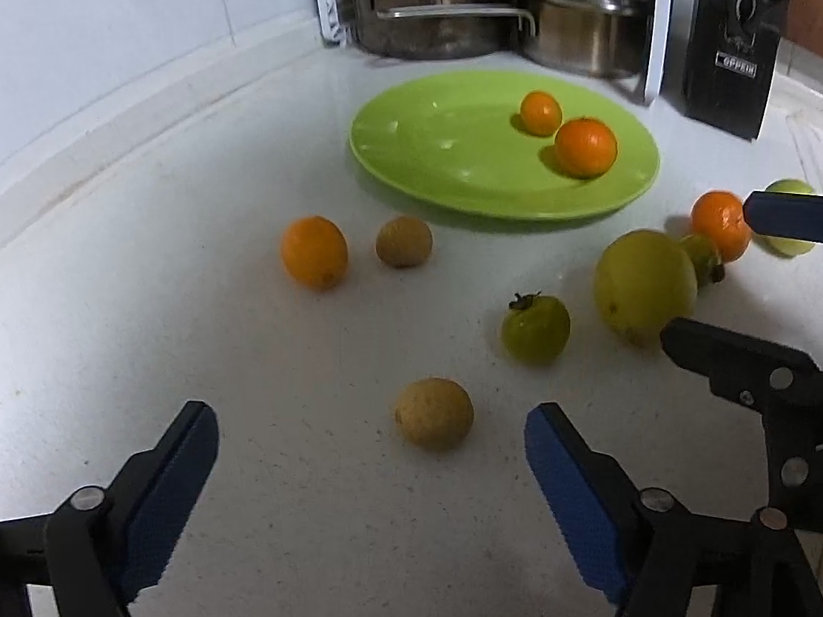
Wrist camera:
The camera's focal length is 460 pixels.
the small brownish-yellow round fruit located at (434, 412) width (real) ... 2.8 centimetres.
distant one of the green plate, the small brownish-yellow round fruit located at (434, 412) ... The green plate.
